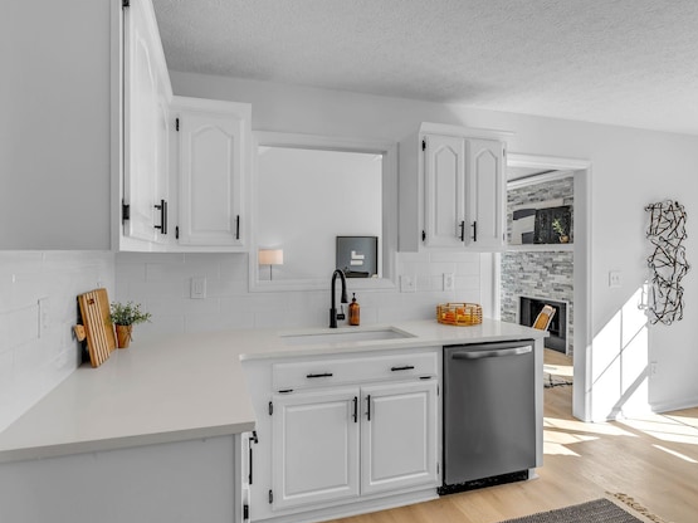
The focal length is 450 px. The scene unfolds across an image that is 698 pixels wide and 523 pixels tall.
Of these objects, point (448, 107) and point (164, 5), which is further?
point (448, 107)

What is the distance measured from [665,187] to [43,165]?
4.46 m

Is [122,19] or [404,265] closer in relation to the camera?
[122,19]

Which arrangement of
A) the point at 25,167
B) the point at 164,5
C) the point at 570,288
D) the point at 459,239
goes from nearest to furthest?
the point at 25,167 → the point at 164,5 → the point at 459,239 → the point at 570,288

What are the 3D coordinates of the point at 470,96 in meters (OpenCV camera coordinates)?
(0.81, -1.10, 2.98)

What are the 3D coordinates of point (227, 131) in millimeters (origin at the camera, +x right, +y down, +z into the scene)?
(-641, -684, 2325)

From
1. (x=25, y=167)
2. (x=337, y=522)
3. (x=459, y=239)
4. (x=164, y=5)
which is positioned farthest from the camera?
(x=459, y=239)

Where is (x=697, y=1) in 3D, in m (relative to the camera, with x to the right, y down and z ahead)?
(1.44, -1.07, 1.86)

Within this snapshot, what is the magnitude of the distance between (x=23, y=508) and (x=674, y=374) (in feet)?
15.3

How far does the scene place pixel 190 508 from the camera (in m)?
1.21

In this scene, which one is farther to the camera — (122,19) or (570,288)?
(570,288)

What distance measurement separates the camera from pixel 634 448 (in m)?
3.18

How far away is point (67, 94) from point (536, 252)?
212 inches

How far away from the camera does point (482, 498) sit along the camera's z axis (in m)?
2.48

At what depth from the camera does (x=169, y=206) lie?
221cm

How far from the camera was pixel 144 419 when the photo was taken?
4.08 ft

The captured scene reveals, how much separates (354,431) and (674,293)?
10.9 ft

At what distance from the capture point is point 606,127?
3.64 metres

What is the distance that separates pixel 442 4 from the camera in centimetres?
188

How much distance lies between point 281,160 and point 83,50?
416 cm

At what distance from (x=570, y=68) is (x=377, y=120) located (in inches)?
45.5

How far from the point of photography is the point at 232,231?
235 centimetres

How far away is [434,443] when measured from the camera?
7.93 ft
